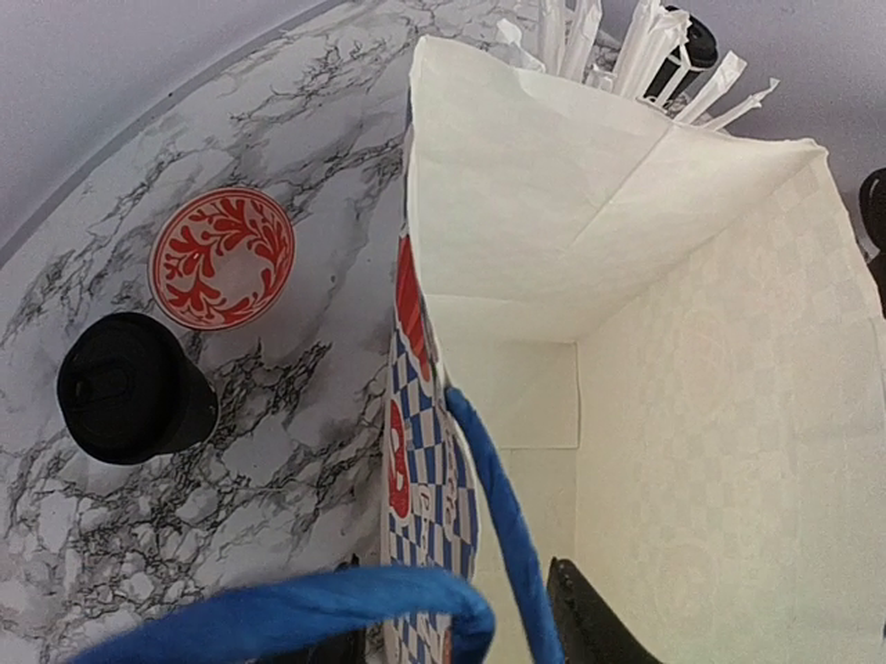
Advance the TCP 200mm along its approach direction: would it remain short of the red patterned coaster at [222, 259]?
a) Yes
b) No
a) Yes

How far left/right must the TCP travel to sit in line with the red patterned coaster?
a) 189mm to the right
b) 189mm to the left
b) 189mm to the left

